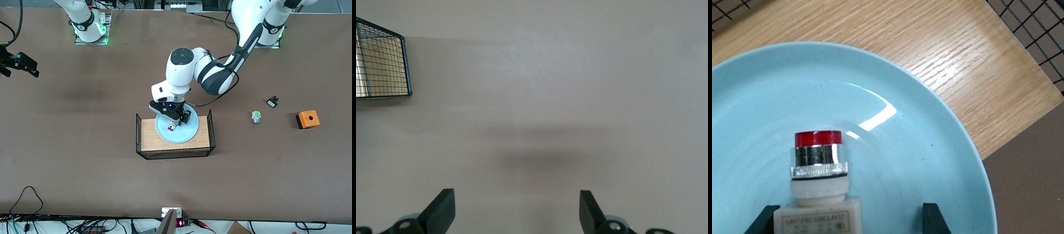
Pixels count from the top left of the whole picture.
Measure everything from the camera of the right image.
On the wrist camera, does the arm need to shift up or down to be pointed dead at the button near (819, 177)? Reply in plain English. -> In image space, the end effector points at the button near (819, 177) after moving up.
Is the button near (819, 177) located at the right of the gripper, in this picture? -> no
